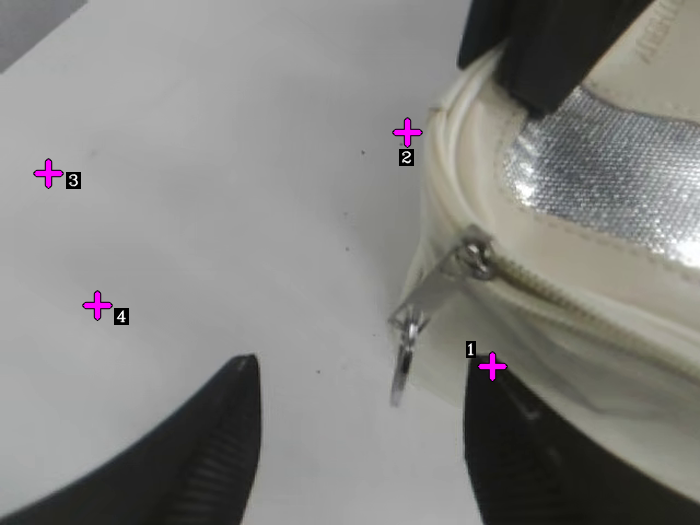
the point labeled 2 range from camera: 10.2 inches
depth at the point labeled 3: 9.9 inches
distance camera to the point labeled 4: 9.1 inches
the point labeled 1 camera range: 4.3 inches
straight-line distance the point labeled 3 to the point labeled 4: 2.8 inches
